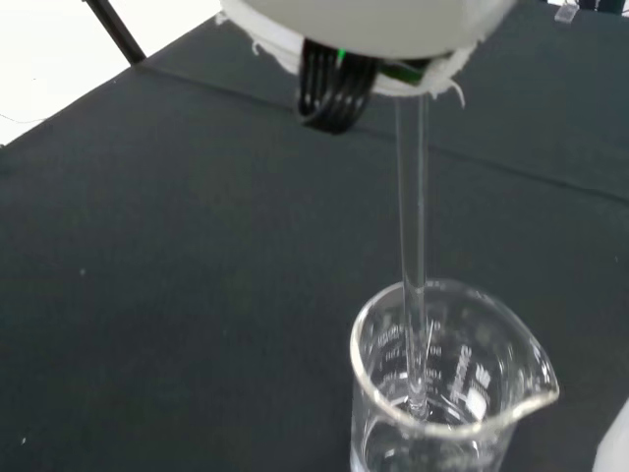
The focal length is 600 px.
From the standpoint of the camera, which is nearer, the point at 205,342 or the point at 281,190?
the point at 205,342

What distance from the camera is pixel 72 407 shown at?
1.022 feet

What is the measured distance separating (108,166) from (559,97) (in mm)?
384

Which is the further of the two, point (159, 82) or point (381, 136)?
point (159, 82)

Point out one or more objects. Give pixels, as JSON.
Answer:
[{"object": "glass rod", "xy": [412, 256]}]

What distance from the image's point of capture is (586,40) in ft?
2.001

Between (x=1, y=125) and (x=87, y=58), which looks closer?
(x=1, y=125)

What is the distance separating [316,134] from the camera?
0.493 meters

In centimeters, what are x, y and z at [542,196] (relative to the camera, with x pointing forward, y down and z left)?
(43.2, -2.9, -16.0)

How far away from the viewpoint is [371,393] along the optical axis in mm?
202

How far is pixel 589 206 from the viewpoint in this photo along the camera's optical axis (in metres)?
0.422

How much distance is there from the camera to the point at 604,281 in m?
0.371

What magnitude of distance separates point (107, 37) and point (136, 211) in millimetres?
269

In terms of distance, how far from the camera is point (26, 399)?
12.41 inches

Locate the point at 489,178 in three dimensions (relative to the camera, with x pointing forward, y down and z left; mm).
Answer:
(448, -43, -128)

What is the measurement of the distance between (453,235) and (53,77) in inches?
79.09

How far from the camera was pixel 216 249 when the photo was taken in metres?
0.395
